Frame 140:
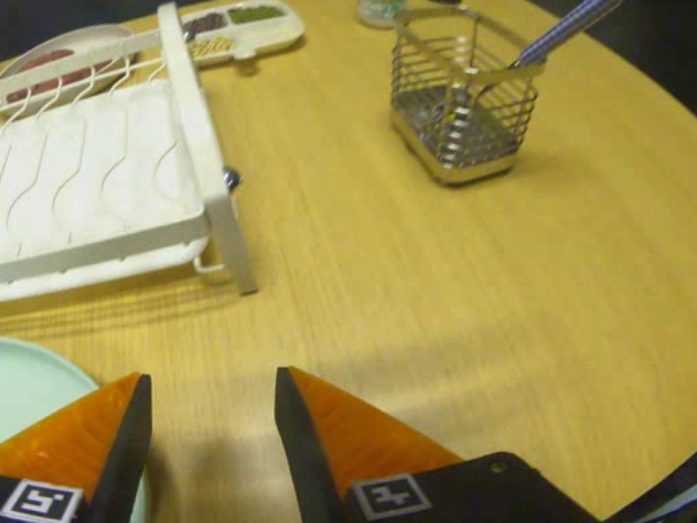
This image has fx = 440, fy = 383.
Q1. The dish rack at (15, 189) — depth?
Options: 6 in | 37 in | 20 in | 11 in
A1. 11 in

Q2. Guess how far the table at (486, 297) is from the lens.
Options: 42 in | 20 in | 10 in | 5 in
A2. 10 in

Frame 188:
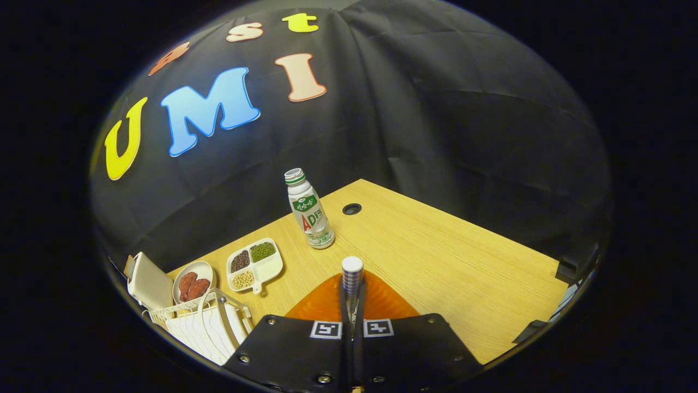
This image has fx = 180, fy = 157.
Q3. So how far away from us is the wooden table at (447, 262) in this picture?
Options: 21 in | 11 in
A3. 11 in

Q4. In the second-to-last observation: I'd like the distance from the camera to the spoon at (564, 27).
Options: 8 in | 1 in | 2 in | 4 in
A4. 8 in

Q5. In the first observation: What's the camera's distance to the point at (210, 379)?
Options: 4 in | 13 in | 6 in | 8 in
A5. 8 in

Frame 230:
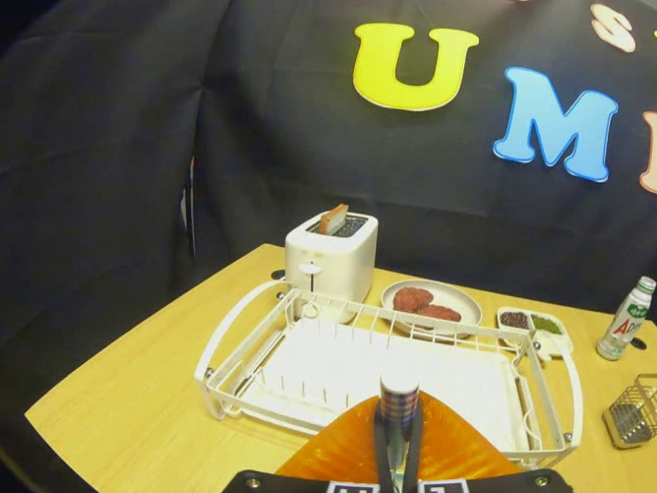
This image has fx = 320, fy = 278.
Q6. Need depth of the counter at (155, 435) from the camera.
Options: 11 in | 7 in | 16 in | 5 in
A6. 11 in

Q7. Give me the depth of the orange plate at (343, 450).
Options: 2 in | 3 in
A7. 3 in

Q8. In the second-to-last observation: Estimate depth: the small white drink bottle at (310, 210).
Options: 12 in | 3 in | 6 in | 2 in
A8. 12 in

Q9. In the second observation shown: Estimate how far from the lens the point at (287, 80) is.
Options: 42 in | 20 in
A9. 20 in

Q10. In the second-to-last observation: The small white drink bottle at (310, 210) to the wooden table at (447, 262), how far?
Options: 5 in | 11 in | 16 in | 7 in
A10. 11 in

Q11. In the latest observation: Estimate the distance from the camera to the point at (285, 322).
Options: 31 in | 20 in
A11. 20 in

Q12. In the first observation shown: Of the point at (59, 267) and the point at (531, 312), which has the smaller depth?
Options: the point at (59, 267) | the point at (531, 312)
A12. the point at (59, 267)

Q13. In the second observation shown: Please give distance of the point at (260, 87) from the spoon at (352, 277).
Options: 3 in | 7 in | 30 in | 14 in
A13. 30 in

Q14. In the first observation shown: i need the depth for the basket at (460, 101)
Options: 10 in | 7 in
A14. 10 in

